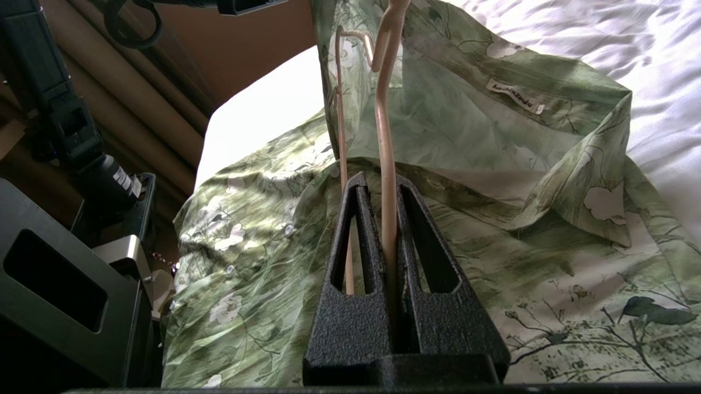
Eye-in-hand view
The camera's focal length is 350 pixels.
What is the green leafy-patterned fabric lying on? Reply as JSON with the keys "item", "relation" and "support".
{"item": "green leafy-patterned fabric", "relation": "on", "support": "white bedding"}
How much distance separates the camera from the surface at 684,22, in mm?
384
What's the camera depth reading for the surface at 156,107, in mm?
1477
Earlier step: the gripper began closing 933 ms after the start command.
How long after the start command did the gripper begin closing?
The gripper began closing 933 ms after the start command.
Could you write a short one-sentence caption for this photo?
A black gripper reaches around a pinkish-tan rod above green patterned fabric spread on white bedding.
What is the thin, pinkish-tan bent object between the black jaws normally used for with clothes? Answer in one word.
Hanging
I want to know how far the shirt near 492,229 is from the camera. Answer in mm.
328
